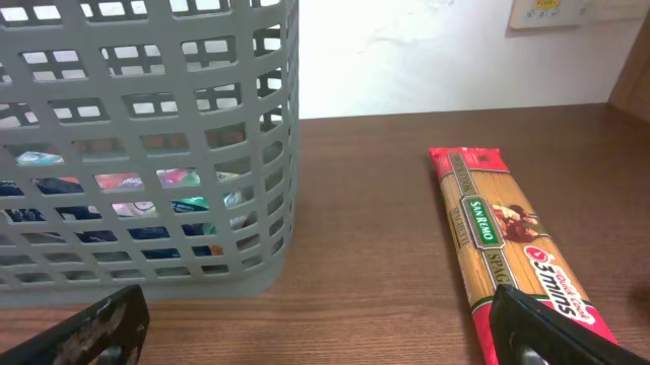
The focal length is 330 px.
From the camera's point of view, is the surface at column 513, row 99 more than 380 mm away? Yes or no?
yes
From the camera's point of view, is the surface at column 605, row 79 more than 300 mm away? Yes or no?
yes
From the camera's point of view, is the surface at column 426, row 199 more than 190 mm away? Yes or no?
yes
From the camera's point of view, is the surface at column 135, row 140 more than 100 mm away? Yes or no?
yes
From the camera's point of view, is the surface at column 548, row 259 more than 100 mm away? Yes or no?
yes
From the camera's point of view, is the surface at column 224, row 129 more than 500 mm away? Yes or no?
no
